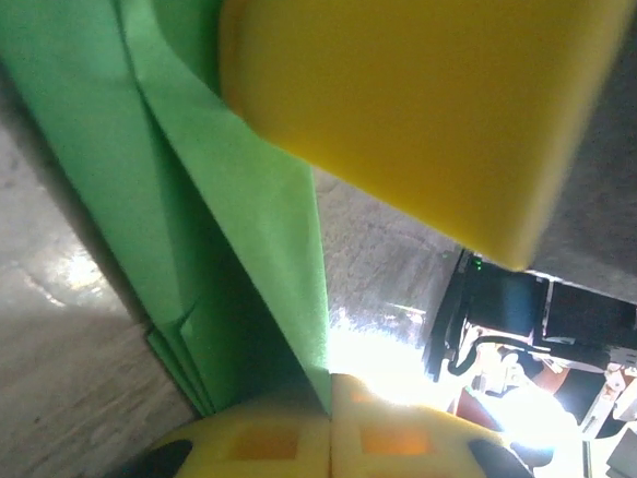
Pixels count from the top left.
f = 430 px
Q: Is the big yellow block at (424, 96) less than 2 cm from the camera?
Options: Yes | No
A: No
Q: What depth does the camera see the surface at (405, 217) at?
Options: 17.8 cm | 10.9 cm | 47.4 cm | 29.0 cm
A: 17.8 cm
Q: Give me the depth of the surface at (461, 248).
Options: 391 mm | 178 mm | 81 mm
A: 391 mm
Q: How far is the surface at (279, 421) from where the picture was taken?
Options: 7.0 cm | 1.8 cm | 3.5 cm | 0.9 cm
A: 7.0 cm
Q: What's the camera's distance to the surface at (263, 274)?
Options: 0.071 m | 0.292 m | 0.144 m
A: 0.071 m
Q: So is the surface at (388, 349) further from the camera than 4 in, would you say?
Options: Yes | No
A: Yes
